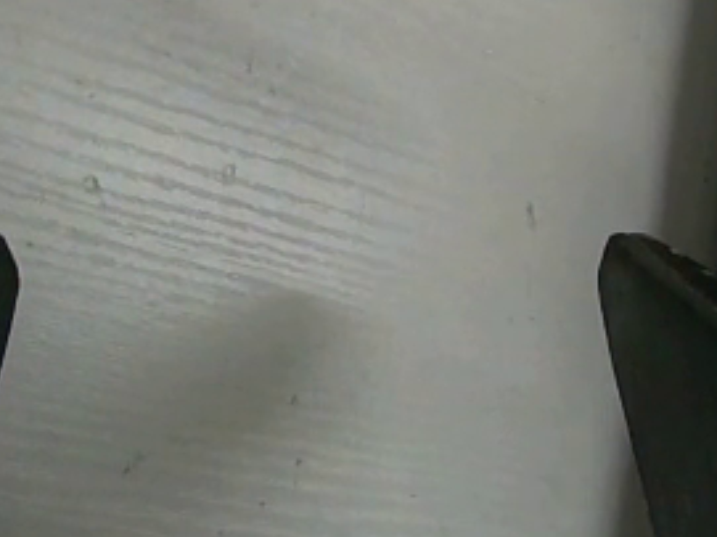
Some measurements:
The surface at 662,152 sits 23.2 cm from the camera.
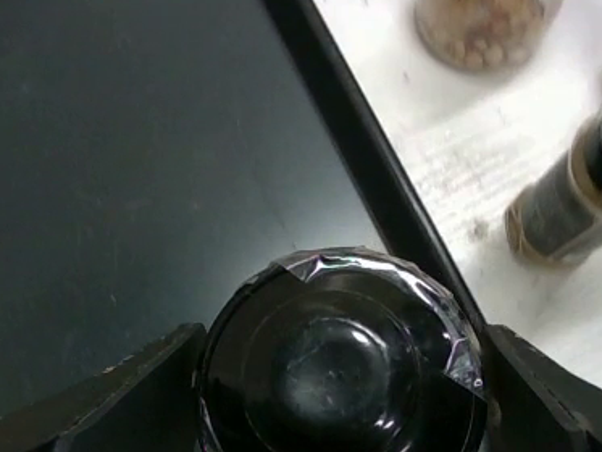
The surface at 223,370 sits 12.0 cm from the camera.
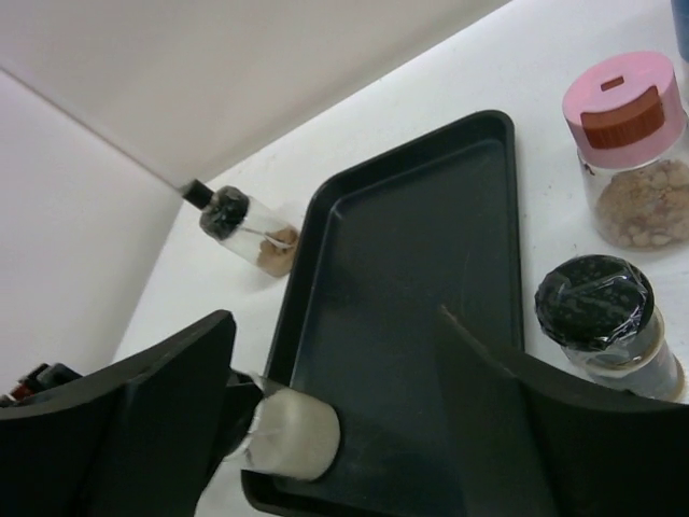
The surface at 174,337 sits 11.3 cm from the camera.
